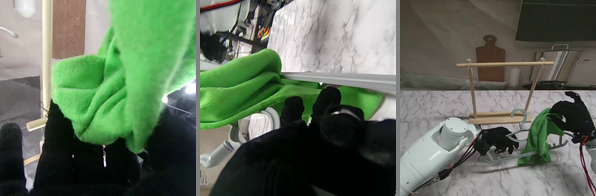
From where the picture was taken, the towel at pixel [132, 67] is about 6.8cm away.
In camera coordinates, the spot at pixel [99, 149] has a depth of 10.0cm.
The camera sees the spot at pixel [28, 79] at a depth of 45.4cm.
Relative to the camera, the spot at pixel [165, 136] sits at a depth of 7.1cm.
